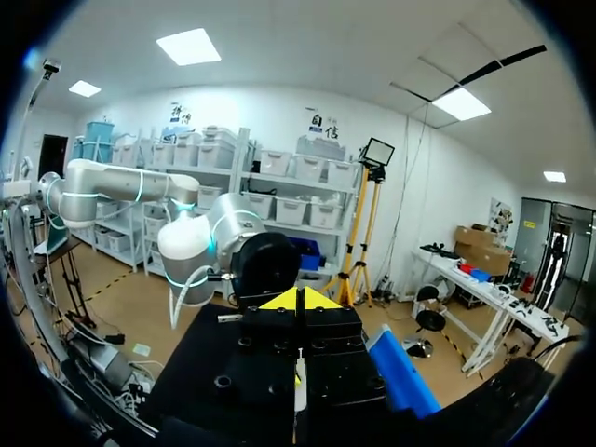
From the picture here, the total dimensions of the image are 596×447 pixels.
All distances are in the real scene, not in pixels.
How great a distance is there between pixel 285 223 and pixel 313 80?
174.2 cm

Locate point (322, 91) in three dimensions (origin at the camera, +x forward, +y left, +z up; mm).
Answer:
(2184, -268, 1642)

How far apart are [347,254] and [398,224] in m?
1.152

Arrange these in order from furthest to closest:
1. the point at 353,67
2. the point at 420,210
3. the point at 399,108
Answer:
the point at 420,210
the point at 399,108
the point at 353,67

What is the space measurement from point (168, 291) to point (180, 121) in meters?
2.209

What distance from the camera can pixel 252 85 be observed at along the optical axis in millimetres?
2121

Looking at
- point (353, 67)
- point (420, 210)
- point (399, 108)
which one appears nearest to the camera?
point (353, 67)

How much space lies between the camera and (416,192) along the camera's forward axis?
243.7cm

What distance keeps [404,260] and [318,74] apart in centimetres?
271.8

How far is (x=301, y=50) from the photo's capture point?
138.4cm

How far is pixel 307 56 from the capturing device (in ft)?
4.810

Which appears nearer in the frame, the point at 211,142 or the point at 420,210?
the point at 211,142

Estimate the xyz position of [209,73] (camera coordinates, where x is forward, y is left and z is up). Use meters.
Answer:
(1.786, 1.182, 1.834)

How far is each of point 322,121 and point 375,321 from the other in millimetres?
2478

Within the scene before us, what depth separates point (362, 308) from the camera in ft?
7.162

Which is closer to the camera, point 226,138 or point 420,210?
point 226,138

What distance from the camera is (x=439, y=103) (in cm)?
162.7

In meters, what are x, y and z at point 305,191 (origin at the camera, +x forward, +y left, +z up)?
(2.238, -0.043, 0.299)

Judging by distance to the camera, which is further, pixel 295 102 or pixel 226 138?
pixel 295 102

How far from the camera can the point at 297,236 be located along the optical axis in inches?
95.98

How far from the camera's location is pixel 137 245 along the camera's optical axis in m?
1.988

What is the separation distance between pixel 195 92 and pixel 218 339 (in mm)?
2944

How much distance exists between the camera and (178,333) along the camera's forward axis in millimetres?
1209
